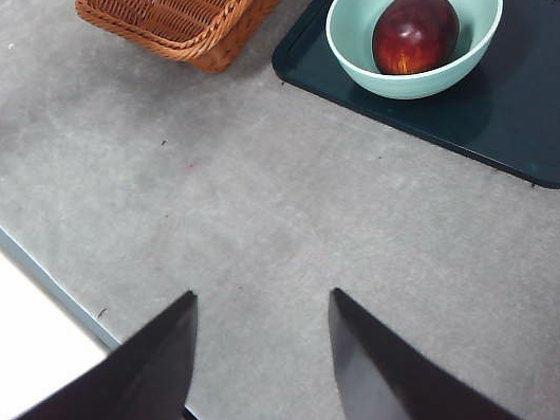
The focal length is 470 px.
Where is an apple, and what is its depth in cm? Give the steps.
Location: (415, 33)
Opposite edges: (374, 32), (458, 32)
Size in pixels = 458 − 374 = 84 px
Actual size ≈ 5.8 cm
Distance = focal length × actual size ÷ size in pixels = 470 × 5.8 ÷ 84 = 32.5 cm
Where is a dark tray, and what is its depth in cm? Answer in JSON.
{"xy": [517, 115], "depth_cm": 33.8}
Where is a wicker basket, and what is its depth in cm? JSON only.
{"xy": [192, 6], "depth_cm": 50.1}
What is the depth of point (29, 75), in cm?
55.4
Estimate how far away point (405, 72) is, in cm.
34.5
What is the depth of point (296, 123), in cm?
40.1
